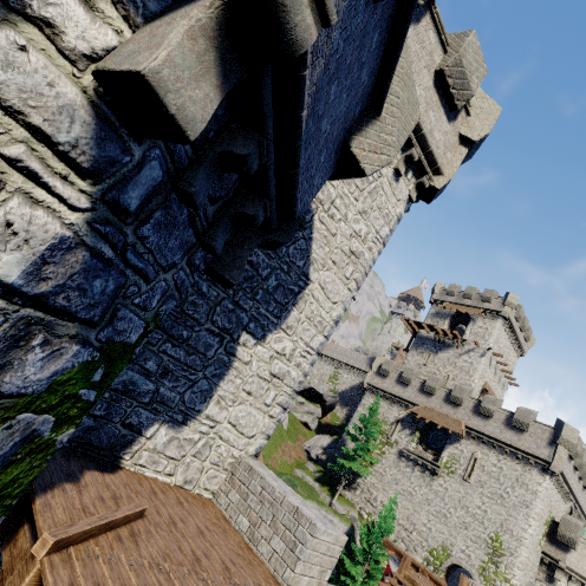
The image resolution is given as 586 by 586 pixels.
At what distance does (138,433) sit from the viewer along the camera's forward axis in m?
7.03

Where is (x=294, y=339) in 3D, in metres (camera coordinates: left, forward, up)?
(-0.08, 8.91, -1.07)

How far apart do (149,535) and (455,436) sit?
36.8 m

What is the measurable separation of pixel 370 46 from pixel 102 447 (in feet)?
23.6

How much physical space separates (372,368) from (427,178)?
1459 inches

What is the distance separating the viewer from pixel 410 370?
41.8m

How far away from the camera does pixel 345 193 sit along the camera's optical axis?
9.18m

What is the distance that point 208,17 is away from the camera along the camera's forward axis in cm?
227

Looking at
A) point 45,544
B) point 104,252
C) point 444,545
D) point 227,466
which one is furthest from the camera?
point 444,545

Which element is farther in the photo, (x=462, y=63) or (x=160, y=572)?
(x=462, y=63)

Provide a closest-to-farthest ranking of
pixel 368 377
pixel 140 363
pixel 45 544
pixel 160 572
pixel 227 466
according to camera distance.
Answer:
1. pixel 45 544
2. pixel 160 572
3. pixel 140 363
4. pixel 227 466
5. pixel 368 377

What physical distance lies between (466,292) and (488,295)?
3057 mm

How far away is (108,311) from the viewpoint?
352cm

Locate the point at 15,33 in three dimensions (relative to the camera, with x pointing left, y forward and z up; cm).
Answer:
(147, 206, 139)

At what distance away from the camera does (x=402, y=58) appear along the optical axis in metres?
5.82

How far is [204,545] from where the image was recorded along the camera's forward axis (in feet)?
19.7

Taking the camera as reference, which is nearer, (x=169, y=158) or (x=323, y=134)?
(x=169, y=158)

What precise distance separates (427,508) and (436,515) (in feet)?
3.17

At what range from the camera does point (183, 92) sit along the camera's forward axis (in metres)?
2.23

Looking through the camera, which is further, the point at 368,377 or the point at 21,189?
the point at 368,377

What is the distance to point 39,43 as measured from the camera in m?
2.13

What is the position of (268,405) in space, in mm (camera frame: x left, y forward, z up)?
(507, 8741, -2523)

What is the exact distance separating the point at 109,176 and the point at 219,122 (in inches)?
46.0
